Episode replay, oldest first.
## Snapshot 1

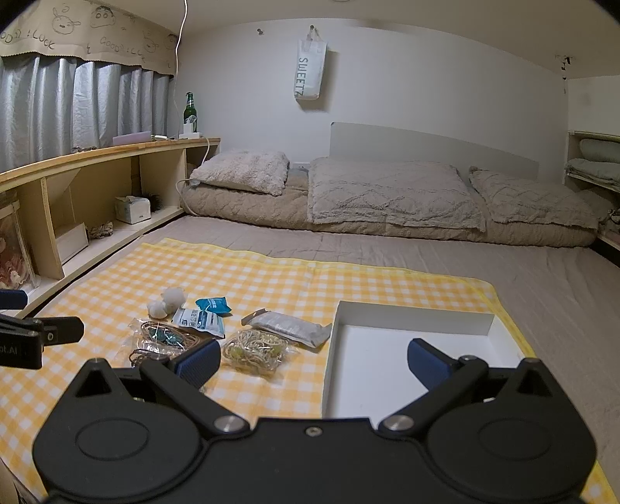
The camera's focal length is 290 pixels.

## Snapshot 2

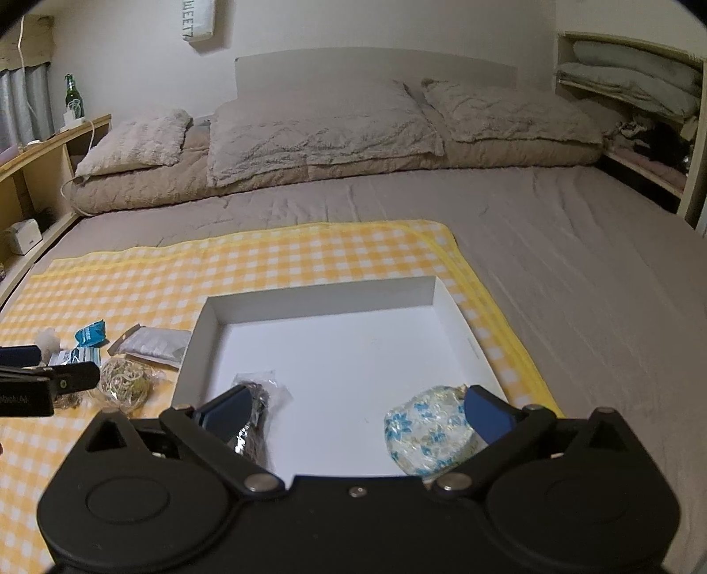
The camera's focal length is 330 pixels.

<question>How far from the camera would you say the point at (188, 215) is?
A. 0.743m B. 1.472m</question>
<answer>A</answer>
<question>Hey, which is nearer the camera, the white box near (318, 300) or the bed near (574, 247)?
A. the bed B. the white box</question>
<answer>B</answer>
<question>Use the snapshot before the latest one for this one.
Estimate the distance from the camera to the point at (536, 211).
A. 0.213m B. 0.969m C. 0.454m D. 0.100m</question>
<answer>B</answer>
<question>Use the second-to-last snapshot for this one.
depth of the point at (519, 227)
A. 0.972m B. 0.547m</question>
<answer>A</answer>
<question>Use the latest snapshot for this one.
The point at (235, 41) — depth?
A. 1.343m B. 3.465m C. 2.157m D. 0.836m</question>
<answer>D</answer>
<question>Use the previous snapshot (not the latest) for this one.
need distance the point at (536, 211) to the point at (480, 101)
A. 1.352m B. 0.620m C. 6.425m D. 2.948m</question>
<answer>B</answer>
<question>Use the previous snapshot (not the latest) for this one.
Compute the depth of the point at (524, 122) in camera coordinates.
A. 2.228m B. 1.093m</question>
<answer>B</answer>
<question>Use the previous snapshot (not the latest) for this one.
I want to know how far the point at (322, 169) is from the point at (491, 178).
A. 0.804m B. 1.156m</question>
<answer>A</answer>
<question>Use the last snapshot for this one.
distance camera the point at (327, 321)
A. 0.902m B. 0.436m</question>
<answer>B</answer>
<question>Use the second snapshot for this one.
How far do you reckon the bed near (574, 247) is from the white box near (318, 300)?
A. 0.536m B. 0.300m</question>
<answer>A</answer>
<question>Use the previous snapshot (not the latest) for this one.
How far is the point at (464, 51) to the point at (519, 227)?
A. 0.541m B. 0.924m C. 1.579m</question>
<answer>B</answer>
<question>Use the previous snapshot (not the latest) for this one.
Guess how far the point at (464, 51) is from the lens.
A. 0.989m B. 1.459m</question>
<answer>A</answer>
